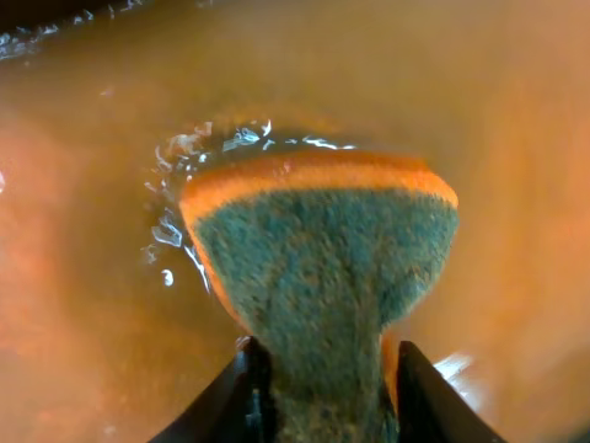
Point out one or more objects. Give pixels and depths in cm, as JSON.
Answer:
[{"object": "sponge", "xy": [321, 266], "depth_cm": 7.9}]

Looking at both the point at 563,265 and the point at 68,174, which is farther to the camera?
the point at 563,265

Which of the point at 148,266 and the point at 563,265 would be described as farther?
the point at 563,265

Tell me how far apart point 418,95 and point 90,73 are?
71 mm

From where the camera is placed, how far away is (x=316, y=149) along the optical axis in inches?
3.54

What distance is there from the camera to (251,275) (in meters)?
0.081

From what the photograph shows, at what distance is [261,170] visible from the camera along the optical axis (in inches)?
3.28

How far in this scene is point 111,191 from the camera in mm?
86

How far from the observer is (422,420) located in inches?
2.61

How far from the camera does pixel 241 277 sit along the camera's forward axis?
8.1 centimetres

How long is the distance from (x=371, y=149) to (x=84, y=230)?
0.065 metres

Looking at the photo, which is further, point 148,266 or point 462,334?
point 462,334

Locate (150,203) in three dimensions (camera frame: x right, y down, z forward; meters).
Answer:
(-0.030, -0.004, 0.087)

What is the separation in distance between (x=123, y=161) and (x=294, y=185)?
1.40 inches

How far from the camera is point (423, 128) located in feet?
0.317

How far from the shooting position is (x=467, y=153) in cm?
10.1

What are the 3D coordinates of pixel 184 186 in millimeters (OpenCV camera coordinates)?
(-23, -7, 86)

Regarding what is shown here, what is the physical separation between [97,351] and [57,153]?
1.76 inches
